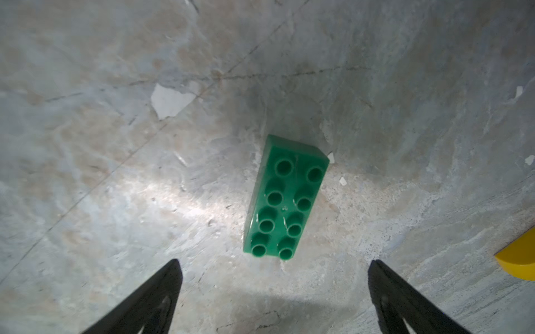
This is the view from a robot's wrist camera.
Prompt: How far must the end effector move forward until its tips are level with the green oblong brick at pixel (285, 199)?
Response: About 2.0 centimetres.

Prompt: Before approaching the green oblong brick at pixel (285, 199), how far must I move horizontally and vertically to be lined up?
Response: Adjust 0.6 centimetres to the right and 2.7 centimetres up.

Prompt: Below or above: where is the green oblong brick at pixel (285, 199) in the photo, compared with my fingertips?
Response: In the photo, the green oblong brick at pixel (285, 199) is above the fingertips.

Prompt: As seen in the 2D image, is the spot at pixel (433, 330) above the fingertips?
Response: No.

